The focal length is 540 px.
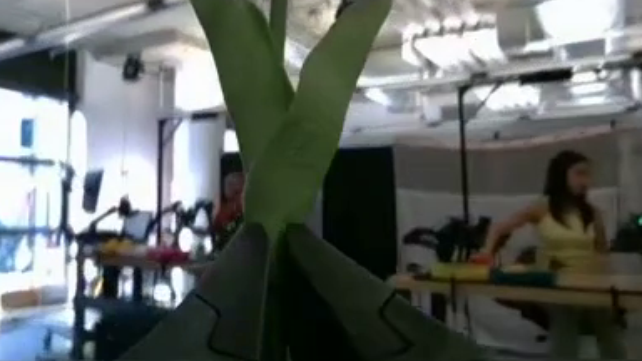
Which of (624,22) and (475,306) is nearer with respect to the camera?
(475,306)

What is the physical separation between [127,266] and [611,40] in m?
3.73

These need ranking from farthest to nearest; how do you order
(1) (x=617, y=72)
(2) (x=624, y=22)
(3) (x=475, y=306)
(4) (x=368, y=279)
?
1. (2) (x=624, y=22)
2. (1) (x=617, y=72)
3. (3) (x=475, y=306)
4. (4) (x=368, y=279)

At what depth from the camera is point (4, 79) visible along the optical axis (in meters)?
4.45

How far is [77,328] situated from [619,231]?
320.9cm

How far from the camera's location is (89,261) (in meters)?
3.62

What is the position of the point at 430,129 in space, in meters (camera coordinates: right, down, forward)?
(0.931, -0.450, 4.955)

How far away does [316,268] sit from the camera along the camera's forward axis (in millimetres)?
87

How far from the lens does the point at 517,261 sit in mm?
2881

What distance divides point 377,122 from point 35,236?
3.23 m

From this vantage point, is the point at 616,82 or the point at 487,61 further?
the point at 487,61

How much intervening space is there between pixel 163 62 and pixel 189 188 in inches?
52.49

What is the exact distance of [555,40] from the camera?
4.17 metres

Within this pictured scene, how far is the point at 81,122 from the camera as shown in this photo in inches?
182.43

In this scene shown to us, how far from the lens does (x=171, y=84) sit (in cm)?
493.9

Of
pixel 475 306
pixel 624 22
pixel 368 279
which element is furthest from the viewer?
pixel 624 22

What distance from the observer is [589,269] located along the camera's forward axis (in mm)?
2700

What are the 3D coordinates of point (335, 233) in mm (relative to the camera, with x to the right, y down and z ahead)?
(115, 499, 5314)

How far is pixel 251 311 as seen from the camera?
7.0 centimetres

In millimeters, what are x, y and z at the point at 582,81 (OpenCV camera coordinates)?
(1499, -583, 3413)

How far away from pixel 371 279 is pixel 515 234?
3.02 meters

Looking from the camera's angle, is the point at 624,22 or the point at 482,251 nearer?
the point at 482,251

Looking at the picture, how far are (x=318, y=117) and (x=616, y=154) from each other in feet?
11.36
